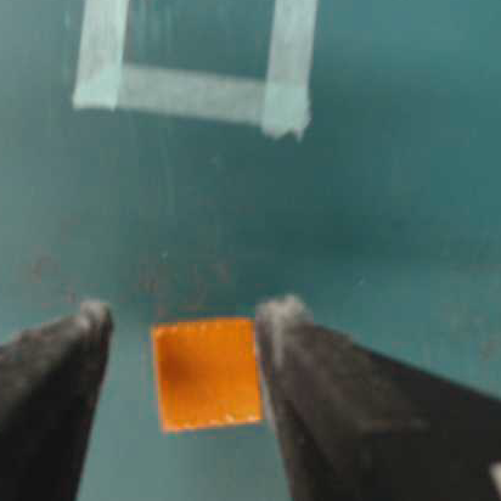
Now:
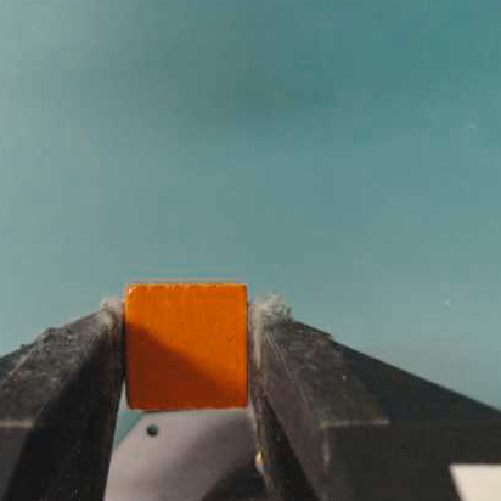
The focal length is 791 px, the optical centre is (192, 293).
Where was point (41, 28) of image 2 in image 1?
out of view
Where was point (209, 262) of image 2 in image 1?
out of view
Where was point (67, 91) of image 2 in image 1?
out of view
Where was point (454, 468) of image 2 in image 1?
on the gripper
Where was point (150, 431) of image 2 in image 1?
out of view
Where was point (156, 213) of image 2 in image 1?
out of view
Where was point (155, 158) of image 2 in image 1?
out of view
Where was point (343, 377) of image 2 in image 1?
on the gripper
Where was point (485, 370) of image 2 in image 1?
out of view
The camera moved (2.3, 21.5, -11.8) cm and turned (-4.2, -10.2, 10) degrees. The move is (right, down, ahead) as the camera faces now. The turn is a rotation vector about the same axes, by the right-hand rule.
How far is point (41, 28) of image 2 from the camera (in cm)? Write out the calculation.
Match in image 1: out of view, so can't triangulate
Depth by eye ≈ 32.9 cm
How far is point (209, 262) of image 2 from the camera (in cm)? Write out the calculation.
Match in image 1: out of view, so can't triangulate
Depth by eye ≈ 32.1 cm
